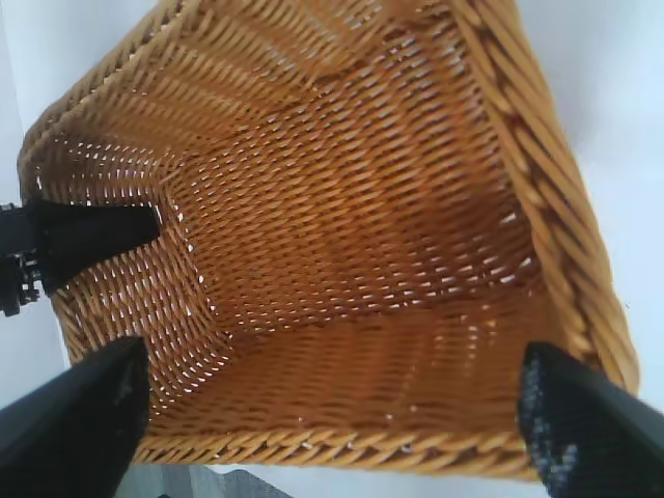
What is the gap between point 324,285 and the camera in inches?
13.39

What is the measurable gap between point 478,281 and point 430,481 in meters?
0.139

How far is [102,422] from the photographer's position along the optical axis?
9.9cm

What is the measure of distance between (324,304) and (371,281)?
41mm

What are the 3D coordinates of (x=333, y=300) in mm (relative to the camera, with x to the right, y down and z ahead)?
(-1, 40, 337)

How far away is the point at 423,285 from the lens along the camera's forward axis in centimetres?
29.9

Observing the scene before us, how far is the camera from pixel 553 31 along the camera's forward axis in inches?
9.83

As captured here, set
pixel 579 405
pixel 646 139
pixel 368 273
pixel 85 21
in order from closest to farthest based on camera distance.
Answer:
pixel 579 405, pixel 646 139, pixel 368 273, pixel 85 21

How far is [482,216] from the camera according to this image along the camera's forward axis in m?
0.273

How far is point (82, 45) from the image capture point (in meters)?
0.526

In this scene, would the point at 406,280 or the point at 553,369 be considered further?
the point at 406,280

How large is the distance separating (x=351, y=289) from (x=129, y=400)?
8.82 inches

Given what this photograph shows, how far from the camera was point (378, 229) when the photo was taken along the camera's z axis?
31.2cm

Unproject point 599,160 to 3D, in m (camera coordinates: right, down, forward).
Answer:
(0.120, -0.035, 0.245)

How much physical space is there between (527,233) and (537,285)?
0.026 m

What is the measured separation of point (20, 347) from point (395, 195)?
1.961 ft

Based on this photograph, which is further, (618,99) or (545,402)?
(618,99)

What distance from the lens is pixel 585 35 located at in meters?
0.242

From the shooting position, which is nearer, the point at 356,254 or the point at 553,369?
the point at 553,369

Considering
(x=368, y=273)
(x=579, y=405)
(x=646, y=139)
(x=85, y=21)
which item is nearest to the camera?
(x=579, y=405)

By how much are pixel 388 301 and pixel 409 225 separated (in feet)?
0.157

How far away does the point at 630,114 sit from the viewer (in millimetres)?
235

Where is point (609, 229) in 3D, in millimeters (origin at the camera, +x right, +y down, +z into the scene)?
(126, -4, 246)
